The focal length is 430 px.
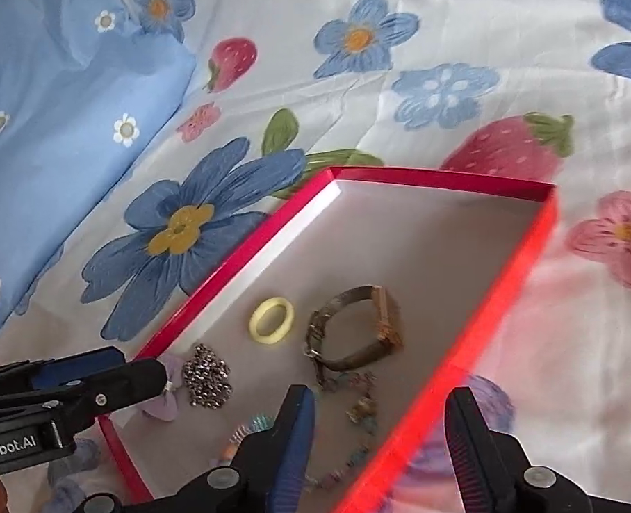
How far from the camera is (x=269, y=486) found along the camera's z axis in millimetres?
76

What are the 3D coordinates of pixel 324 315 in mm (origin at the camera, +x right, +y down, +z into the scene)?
(6, 38, 271)

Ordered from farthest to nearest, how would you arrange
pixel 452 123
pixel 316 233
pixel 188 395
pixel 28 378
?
pixel 452 123 > pixel 316 233 > pixel 188 395 > pixel 28 378

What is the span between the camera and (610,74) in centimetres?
31.4

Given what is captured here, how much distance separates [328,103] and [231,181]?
14.2 centimetres

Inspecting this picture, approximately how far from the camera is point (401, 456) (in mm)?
166

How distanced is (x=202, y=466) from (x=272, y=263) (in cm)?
17.5

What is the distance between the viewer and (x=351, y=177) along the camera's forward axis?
1.223 ft

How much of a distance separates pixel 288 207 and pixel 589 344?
0.855 feet

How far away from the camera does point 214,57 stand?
0.659 metres

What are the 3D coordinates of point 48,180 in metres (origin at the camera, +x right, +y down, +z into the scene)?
(-0.406, -0.119, 0.550)

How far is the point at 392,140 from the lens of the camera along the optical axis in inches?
16.31

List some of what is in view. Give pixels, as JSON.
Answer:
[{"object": "chain", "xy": [208, 382]}, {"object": "blue pillow", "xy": [18, 102]}, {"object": "bracelet", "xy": [358, 414]}]

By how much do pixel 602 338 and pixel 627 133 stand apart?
0.623 feet

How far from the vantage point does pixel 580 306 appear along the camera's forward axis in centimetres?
19.5

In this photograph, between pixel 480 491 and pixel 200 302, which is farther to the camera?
pixel 200 302

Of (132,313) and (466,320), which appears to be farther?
(132,313)

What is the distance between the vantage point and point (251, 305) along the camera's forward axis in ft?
1.069
